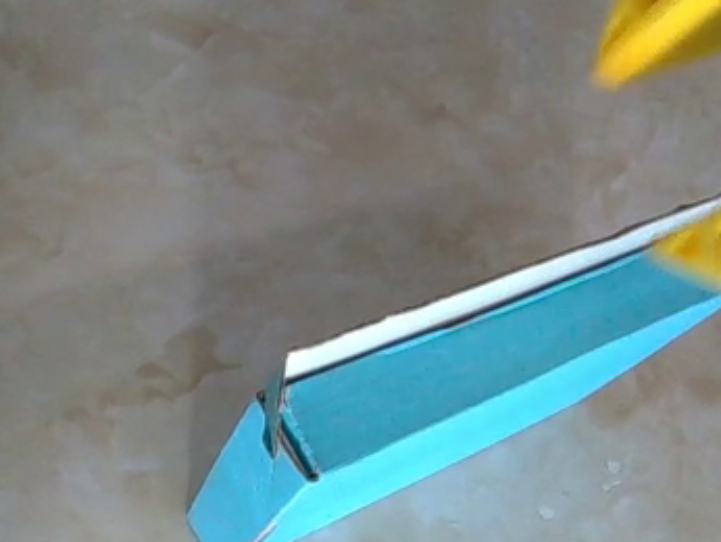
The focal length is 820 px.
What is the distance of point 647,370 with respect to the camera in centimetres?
43.6

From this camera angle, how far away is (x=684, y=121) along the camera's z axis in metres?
0.552

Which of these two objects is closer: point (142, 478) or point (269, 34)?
point (142, 478)

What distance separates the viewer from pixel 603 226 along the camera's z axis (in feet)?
1.572

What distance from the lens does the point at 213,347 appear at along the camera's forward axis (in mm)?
361

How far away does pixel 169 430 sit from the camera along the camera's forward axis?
13.22 inches

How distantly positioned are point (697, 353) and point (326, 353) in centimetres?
30.7

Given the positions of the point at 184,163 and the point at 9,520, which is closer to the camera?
the point at 9,520

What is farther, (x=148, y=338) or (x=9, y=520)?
(x=148, y=338)

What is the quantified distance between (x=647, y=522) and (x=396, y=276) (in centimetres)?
16.7

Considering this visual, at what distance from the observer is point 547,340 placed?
0.259 m

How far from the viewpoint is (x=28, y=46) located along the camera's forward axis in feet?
1.337

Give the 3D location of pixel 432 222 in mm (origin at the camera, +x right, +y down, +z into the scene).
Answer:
(37, -25, 439)

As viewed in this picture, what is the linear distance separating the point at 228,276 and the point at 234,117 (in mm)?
95

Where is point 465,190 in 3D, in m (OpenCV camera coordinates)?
(0.057, -0.044, 0.457)

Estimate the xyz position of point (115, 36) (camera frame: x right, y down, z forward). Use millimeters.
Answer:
(-129, -123, 430)

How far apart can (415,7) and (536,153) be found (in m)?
0.120

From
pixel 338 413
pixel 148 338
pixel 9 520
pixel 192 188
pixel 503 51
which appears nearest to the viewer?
pixel 338 413

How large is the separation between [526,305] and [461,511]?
0.138m

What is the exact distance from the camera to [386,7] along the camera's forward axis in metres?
0.511

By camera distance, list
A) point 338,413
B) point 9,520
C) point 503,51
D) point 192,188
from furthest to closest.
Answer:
point 503,51 > point 192,188 > point 9,520 > point 338,413

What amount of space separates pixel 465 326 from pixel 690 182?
33.0 cm

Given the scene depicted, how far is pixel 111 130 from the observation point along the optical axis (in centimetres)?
40.0
